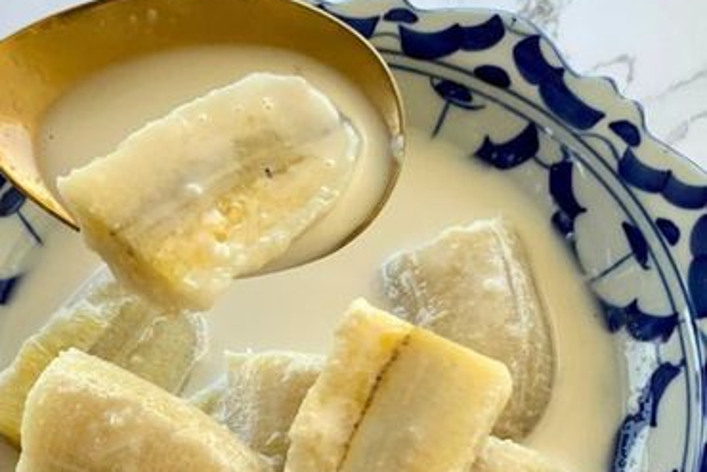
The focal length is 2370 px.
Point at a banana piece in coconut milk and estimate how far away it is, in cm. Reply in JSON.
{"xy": [213, 188], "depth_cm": 47.4}
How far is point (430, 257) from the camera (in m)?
0.50
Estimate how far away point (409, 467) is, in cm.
46.4
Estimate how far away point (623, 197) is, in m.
0.49
